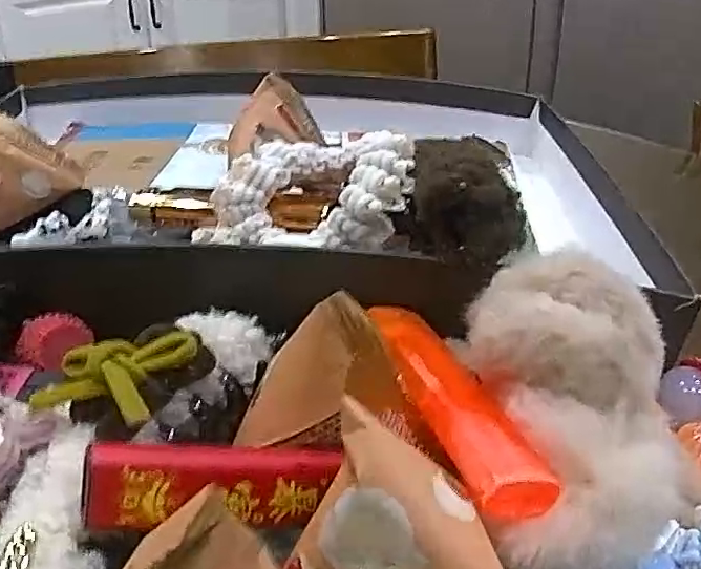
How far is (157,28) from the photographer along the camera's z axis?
155.2cm

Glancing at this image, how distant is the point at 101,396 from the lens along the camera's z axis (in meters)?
0.141

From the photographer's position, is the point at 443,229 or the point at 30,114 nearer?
the point at 443,229

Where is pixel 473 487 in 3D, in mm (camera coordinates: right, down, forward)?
(26, 39, 125)

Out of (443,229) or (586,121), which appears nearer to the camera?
(443,229)

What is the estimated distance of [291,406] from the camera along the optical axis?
145 mm

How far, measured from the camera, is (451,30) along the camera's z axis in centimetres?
115.6

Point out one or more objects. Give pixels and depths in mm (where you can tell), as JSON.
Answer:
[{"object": "red packet", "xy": [218, 486]}, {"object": "dark furry ball", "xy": [465, 197], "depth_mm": 173}, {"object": "pale fluffy ball", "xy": [565, 413], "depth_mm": 130}, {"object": "orange marker", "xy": [465, 418], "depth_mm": 140}]

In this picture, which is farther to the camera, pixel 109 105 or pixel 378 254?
pixel 109 105

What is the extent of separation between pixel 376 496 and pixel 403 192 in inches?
4.47

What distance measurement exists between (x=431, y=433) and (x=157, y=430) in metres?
0.063

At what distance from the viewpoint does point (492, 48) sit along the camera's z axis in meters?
1.165

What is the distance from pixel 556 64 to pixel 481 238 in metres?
1.139

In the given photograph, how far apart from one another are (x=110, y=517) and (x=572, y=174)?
270mm

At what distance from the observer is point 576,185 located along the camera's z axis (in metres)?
0.301

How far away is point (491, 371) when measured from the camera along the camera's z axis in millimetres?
145

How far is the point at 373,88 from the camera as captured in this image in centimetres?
36.3

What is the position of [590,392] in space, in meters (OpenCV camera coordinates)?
(0.051, 0.019, 0.129)
